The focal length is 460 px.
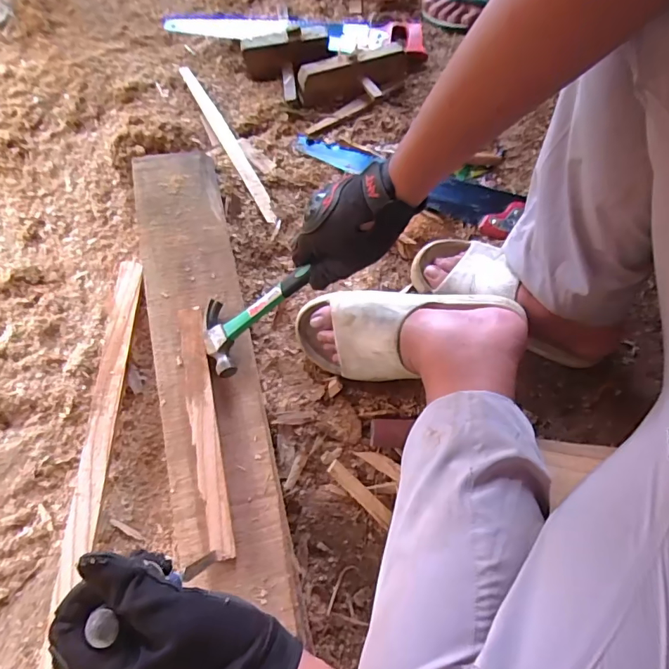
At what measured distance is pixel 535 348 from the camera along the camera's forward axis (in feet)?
2.102

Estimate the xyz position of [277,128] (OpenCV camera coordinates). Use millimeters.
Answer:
(-96, -344, 767)

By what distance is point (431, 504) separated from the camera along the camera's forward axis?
391mm

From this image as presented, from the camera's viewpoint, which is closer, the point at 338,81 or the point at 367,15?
the point at 338,81

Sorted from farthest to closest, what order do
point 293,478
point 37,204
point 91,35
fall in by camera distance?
point 91,35 > point 37,204 > point 293,478

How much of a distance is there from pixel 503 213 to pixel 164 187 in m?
0.507

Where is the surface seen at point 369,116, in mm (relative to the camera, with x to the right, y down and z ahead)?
(60, -367, 773)

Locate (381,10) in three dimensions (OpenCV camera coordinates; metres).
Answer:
(0.093, -0.633, 0.899)

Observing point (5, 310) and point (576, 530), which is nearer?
point (576, 530)

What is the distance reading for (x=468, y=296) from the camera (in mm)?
591

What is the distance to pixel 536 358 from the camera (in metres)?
0.654

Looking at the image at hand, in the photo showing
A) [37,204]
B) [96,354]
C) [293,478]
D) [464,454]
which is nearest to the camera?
[464,454]

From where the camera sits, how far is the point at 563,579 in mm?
328

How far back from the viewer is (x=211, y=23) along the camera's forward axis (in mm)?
810

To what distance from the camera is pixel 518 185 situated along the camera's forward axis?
0.744 m

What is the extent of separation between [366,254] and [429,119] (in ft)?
0.453

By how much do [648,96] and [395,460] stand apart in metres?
0.445

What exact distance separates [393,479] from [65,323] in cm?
51.3

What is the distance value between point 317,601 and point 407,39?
93.4 centimetres

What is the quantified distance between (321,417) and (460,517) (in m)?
0.258

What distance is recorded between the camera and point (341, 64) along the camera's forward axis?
78.1cm

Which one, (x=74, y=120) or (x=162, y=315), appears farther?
(x=74, y=120)

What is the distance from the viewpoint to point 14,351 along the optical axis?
0.648 m
